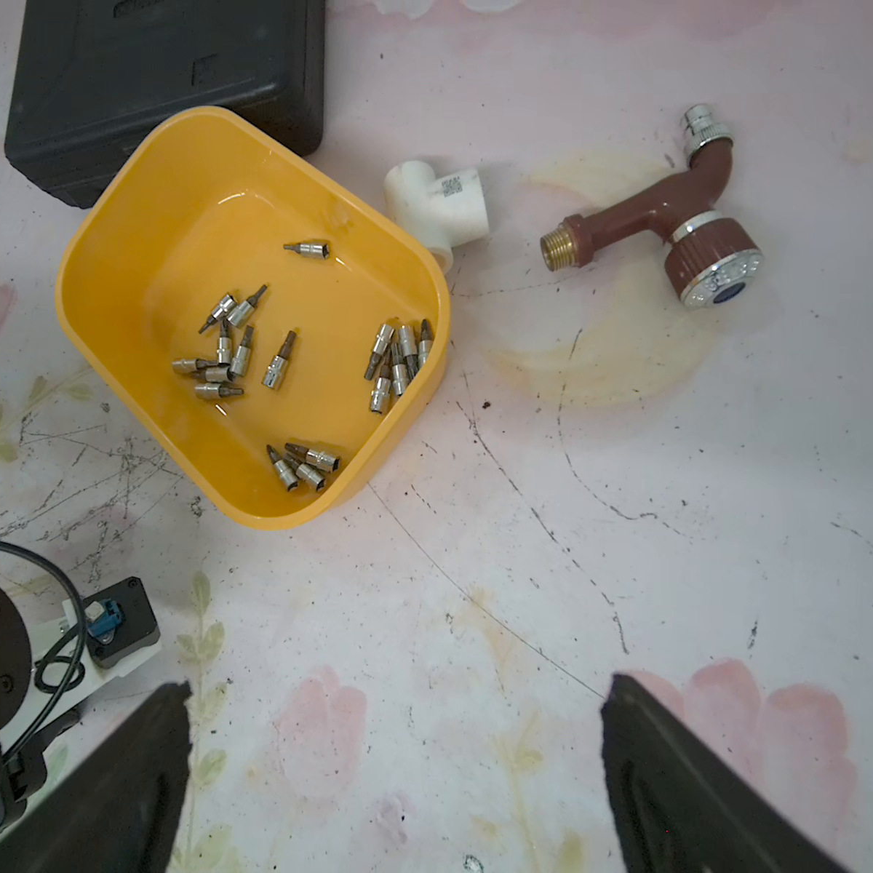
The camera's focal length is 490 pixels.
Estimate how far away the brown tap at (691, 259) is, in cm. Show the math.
Actual size ≈ 7.1 cm
Edge pixels: (635, 195), (727, 300)
Size in the image = sqrt((727 - 635)^2 + (300 - 195)^2) = 140 px
Depth = focal length * actual size / size in the image = 490 * 7.1 / 140 = 24.9 cm
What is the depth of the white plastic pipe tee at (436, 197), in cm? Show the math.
Actual size ≈ 6.2 cm
Edge pixels: (403, 163), (477, 238)
Size in the image = sqrt((477 - 403)^2 + (238 - 163)^2) = 105 px
Depth = focal length * actual size / size in the image = 490 * 6.2 / 105 = 28.9 cm
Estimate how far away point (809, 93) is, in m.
0.274
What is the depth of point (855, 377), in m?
0.243
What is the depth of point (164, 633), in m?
0.319
